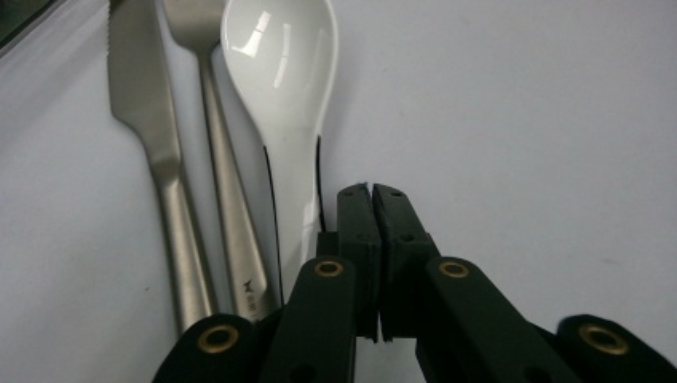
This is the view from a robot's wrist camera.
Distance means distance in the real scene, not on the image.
How far is pixel (581, 50) located from pixel (532, 280)?
about 11.0 cm
Give me the depth of pixel (251, 364).
about 5.2 cm
Estimate how far from the lens pixel (581, 50) is.
about 15.3 cm
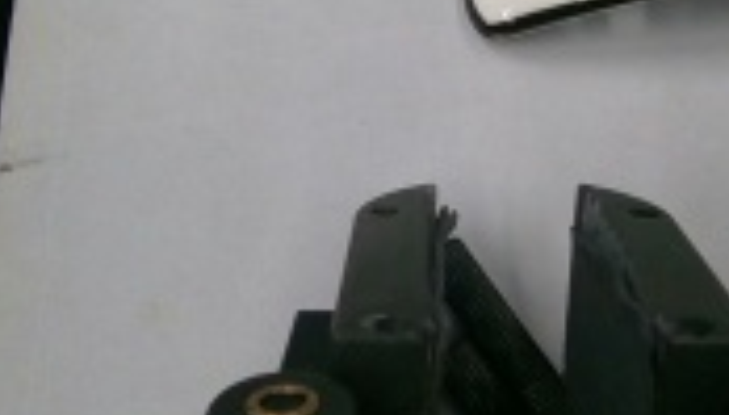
How far is pixel (421, 261) located from pixel (56, 148)?
about 6.9 cm
Give me the depth of pixel (173, 194).
about 11.0 cm
Estimate how far from the lens pixel (60, 299) is.
about 10.7 cm
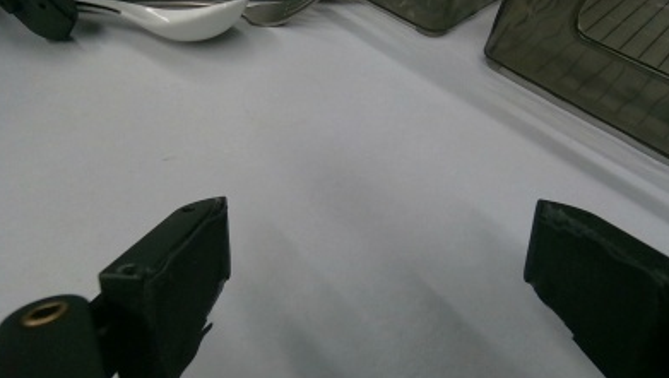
How far is pixel (640, 312) located from pixel (219, 264)?
about 8.0 cm
Give me the depth of pixel (219, 264).
about 8.4 cm
Estimate how far from the lens pixel (353, 272) is.
about 12.7 cm
